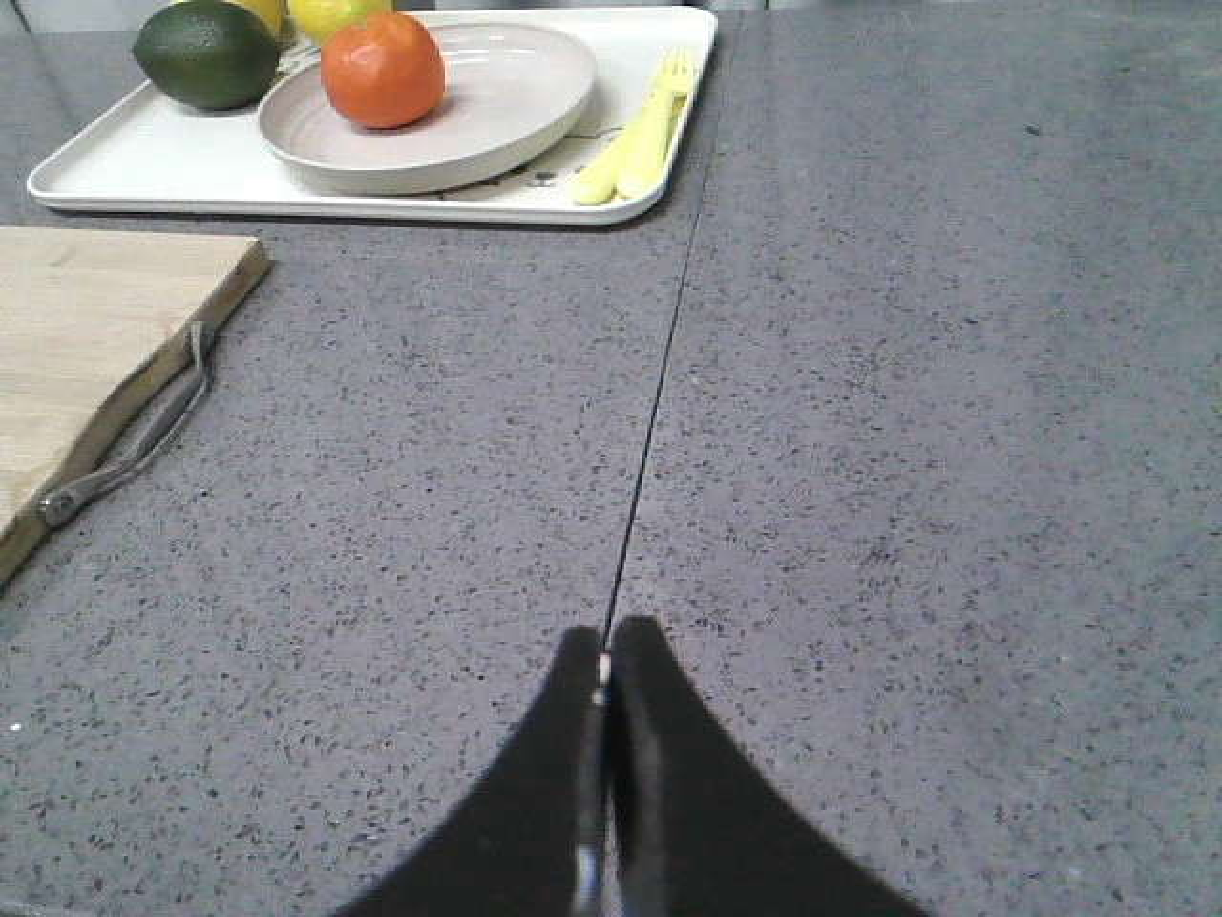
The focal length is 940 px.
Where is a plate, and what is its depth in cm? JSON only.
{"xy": [520, 81], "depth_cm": 61.3}
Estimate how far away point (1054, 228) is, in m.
0.438
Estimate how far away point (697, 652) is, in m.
0.290
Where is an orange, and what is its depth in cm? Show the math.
Position in the image: (384, 67)
Endpoints: (328, 99), (436, 45)
Size in pixels = sqrt((436 - 328)^2 + (99 - 45)^2) = 121 px
Real size: about 6.9 cm
Distance = focal length * real size / size in pixels = 940 * 6.9 / 121 = 53.6 cm
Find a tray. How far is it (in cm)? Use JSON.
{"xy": [149, 157], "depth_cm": 58.3}
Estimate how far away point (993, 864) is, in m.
0.237
